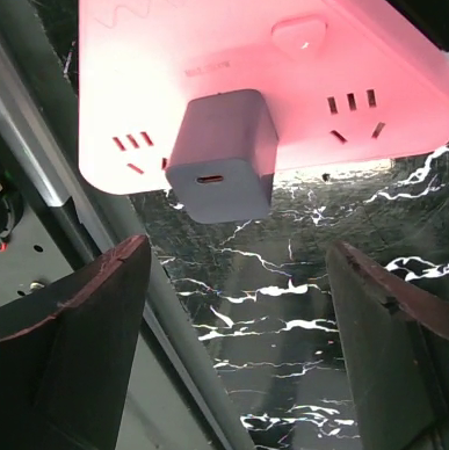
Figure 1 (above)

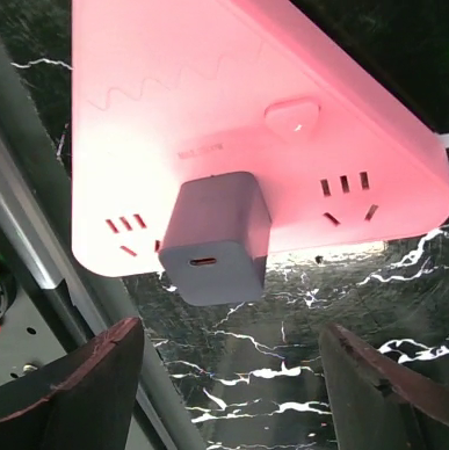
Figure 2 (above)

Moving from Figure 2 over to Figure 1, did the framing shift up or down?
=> Down.
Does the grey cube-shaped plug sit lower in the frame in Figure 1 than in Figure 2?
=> No.
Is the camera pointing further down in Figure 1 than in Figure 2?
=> Yes.
